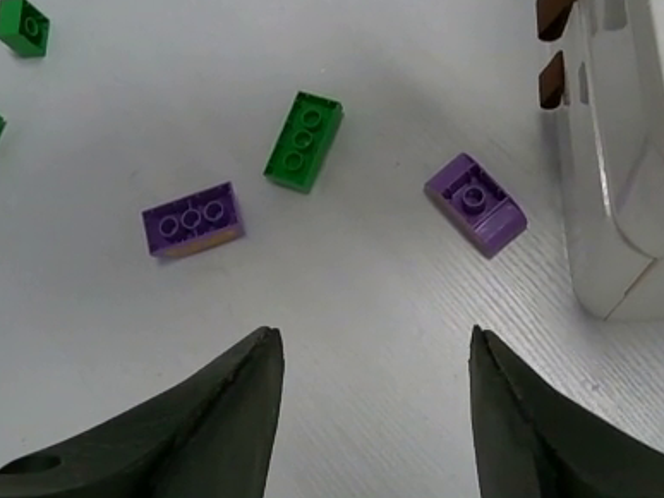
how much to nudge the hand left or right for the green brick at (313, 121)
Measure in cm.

5.7 to the left

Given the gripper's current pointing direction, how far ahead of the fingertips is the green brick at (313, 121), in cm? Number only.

28.4

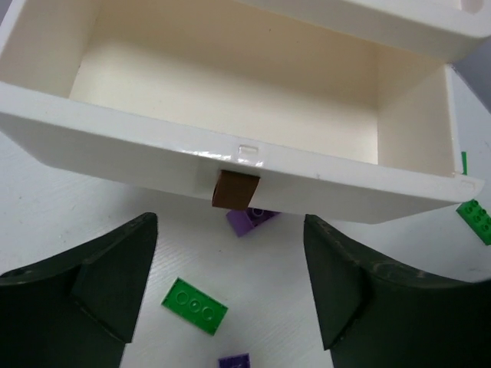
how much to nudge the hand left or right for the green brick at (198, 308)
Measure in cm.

3.8 to the left

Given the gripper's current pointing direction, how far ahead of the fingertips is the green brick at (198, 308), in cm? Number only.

1.9

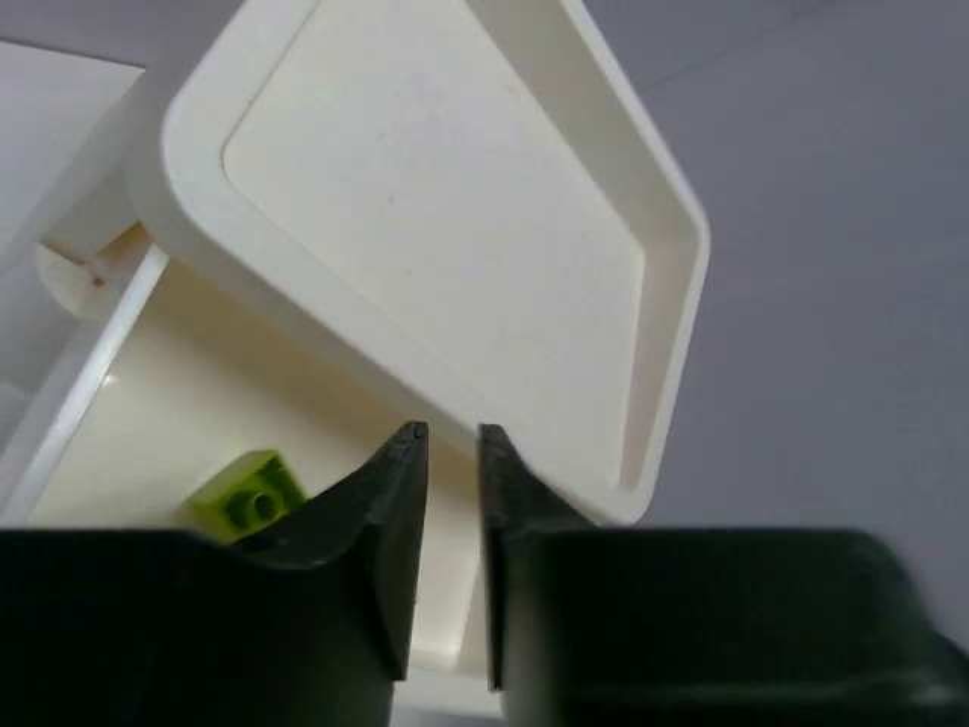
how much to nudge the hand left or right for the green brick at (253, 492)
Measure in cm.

7.5 to the left

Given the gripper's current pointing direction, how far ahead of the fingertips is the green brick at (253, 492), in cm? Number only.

2.0

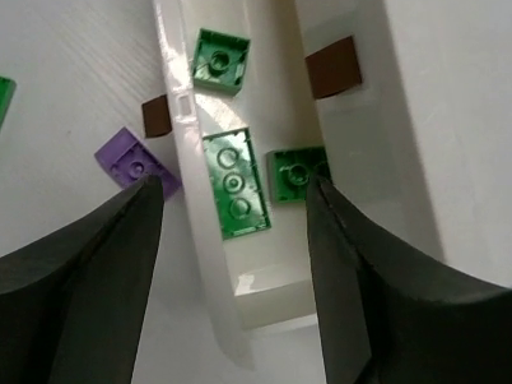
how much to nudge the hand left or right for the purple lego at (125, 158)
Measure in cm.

9.1 to the left

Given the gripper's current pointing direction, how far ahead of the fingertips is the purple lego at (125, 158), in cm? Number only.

13.7

